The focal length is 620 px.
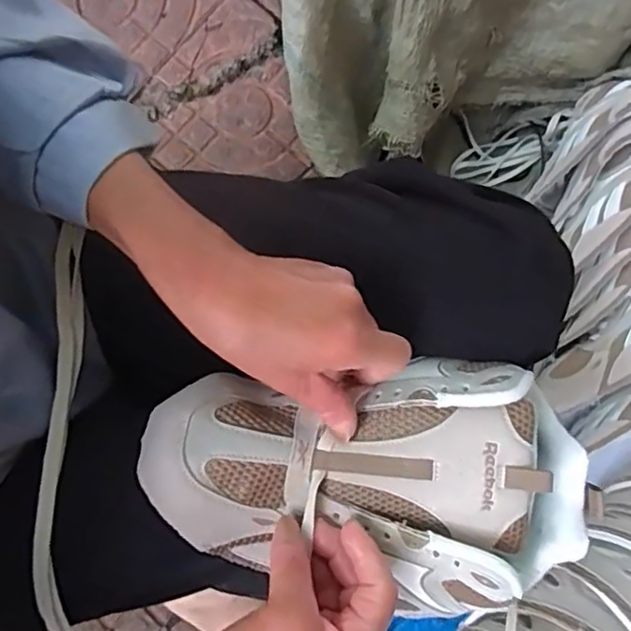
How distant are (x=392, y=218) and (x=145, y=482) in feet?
0.646

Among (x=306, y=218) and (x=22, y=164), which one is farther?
(x=306, y=218)

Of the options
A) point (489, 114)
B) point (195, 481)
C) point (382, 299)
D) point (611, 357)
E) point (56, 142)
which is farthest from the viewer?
point (489, 114)

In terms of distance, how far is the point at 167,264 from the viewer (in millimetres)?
297

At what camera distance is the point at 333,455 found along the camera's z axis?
1.095ft

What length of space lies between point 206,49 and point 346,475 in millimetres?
690

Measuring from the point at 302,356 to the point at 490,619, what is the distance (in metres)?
0.405

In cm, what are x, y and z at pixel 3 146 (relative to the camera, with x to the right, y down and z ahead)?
(-15.2, -8.3, 30.2)

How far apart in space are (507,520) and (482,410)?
58 mm

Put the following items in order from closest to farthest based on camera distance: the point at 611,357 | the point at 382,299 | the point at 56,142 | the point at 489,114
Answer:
the point at 56,142 < the point at 382,299 < the point at 611,357 < the point at 489,114

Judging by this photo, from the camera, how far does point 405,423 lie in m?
0.331

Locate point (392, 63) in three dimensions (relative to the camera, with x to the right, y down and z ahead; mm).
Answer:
(79, -256, 616)

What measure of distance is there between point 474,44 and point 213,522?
1.747 ft

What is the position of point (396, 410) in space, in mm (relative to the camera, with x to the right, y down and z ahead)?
(44, 51, 334)

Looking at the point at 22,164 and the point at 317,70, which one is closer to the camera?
the point at 22,164

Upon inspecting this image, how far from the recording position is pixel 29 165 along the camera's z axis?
303 mm

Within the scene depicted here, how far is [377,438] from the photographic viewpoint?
33.0 cm

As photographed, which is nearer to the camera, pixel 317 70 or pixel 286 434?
pixel 286 434

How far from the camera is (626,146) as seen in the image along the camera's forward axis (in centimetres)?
62.6

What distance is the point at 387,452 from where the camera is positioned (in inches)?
12.89

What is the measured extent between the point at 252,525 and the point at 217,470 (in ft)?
0.127

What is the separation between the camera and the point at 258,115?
2.684 ft

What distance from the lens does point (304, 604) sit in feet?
0.963
